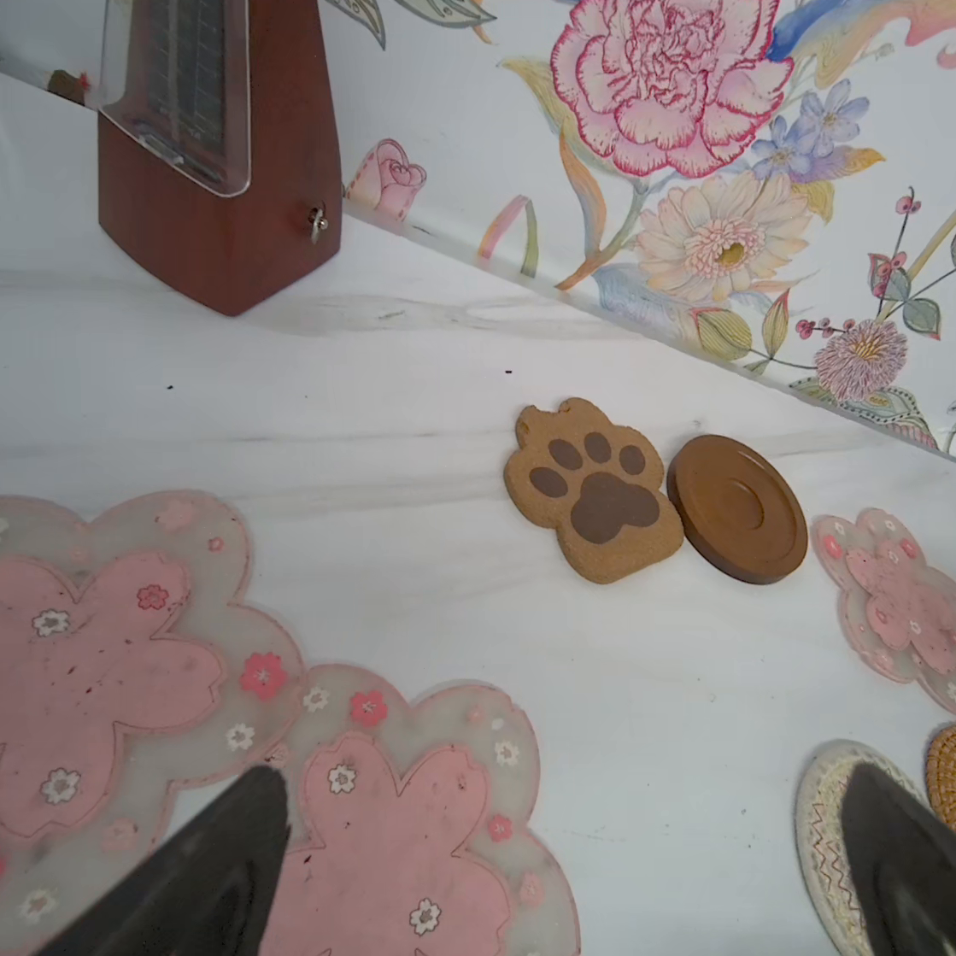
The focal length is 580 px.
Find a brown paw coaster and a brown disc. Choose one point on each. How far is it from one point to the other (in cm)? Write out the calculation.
Brown paw coaster: pixel (582, 468), depth: about 36.5 cm
Brown disc: pixel (730, 493), depth: about 40.8 cm
Offset in the image plane: about 10.7 cm
Depth offset = 40.8 - 36.5 = 4.3 cm
Total distance = sqrt(offset in the image plane^2 + depth offset^2) = sqrt(10.7^2 + 4.3^2) = 11.5 cm
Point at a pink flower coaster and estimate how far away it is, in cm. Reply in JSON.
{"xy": [912, 624], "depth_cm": 41.6}
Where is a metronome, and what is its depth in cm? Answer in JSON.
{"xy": [217, 148], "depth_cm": 28.1}
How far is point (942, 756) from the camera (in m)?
0.355
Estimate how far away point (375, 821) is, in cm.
22.5
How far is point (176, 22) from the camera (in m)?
0.254
